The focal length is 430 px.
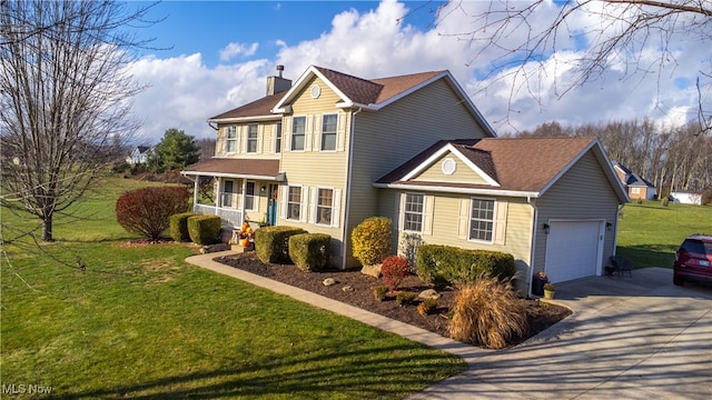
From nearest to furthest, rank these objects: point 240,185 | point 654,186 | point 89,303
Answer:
point 89,303
point 240,185
point 654,186

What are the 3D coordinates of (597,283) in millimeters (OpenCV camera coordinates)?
(7926, 2751, 14203)

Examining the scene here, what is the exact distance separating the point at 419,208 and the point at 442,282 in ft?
9.95

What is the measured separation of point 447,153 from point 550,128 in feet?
19.9

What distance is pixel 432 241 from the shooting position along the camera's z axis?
14539 millimetres

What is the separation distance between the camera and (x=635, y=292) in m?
13.2

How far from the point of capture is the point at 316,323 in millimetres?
9766

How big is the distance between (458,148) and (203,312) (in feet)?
29.9

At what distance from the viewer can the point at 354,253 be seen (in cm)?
1531

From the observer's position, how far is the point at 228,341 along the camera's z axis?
895cm

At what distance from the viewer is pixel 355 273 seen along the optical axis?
48.6ft

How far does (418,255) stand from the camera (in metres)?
13.4

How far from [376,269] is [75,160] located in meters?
9.36

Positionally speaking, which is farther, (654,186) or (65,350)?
(654,186)

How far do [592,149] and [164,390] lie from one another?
1373 centimetres

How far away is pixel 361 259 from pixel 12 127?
10355mm

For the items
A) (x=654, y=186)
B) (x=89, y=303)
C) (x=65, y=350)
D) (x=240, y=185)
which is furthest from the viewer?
(x=654, y=186)

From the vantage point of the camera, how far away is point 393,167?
664 inches

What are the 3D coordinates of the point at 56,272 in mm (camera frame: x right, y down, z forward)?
(-10048, 2442, 14531)

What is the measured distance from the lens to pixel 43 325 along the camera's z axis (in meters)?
10.4

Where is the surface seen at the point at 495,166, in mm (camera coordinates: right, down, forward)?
(4566, -1110, 14180)

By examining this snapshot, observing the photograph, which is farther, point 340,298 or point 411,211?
point 411,211

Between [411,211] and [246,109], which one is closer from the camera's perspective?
[411,211]
